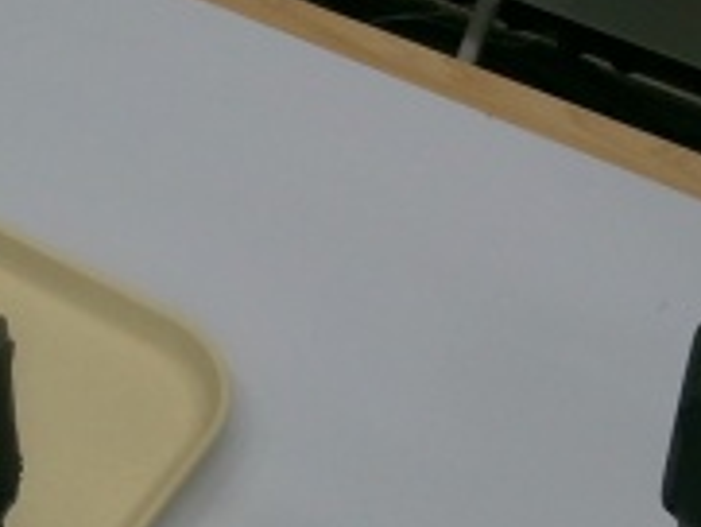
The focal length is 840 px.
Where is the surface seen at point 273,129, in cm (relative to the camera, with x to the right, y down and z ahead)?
(-3.4, -5.7, 36.9)

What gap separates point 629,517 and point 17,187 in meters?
0.230

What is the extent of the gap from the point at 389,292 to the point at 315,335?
0.039 meters

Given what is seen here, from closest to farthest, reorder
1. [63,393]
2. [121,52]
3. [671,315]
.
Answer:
[63,393] < [671,315] < [121,52]

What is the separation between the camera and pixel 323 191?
341 mm

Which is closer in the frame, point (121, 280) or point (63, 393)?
point (63, 393)

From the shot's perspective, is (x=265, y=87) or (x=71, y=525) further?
(x=265, y=87)

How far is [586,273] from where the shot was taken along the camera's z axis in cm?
33.8

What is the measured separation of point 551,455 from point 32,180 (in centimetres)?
20.3

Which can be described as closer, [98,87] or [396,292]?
[396,292]

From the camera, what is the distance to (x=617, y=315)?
0.322 meters

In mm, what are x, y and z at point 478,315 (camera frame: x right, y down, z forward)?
(44, 19, 303)

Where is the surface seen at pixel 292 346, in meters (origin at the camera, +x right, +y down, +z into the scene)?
(-0.019, 0.027, 0.268)

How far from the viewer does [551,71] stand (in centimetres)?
197.9

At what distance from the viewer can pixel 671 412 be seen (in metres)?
0.287

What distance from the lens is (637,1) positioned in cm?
161.0

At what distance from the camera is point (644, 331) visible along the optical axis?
0.319 m

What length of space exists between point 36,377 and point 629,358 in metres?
0.200

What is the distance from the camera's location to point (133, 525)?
19.7cm

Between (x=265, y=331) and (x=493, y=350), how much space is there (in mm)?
78

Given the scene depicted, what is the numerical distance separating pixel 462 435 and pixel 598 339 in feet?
0.259

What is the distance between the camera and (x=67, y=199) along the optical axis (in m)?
0.298

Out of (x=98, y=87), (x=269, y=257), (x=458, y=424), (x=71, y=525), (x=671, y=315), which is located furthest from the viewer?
(x=98, y=87)
